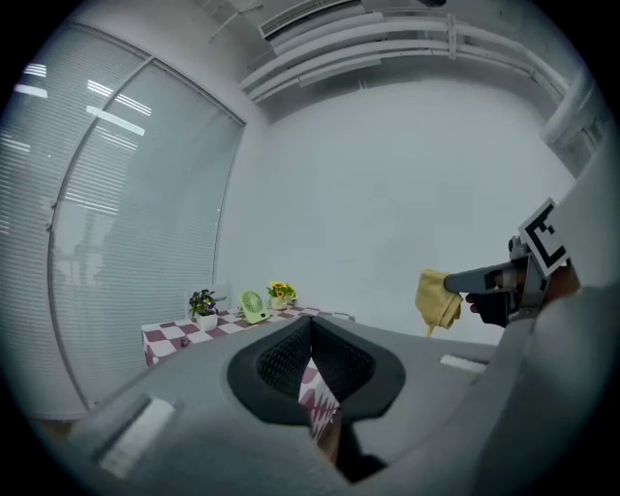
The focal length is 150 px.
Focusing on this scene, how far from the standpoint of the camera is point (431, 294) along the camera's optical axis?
185 mm

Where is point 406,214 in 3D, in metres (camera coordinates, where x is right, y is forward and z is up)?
(0.538, 0.719, 0.176)

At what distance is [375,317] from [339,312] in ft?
0.678

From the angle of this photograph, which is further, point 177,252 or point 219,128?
point 219,128

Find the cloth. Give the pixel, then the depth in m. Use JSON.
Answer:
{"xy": [437, 298], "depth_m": 0.177}

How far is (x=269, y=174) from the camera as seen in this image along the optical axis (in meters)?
1.231

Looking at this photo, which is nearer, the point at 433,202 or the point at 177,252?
the point at 433,202

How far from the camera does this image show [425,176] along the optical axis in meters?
0.682

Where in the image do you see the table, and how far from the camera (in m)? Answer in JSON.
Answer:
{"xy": [184, 330], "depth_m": 0.401}

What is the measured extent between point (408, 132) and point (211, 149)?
1.476 metres

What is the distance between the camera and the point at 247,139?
118.9 centimetres

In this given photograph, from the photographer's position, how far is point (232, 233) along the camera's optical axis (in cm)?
113.0

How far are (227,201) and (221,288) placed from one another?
701 mm

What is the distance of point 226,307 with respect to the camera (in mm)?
1034

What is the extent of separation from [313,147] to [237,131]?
782 millimetres

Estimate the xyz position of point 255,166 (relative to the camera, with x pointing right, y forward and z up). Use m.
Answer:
(-0.547, 1.314, 0.806)

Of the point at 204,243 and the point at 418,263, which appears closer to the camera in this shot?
the point at 418,263

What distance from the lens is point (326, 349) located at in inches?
3.28

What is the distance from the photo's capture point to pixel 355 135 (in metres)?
0.913
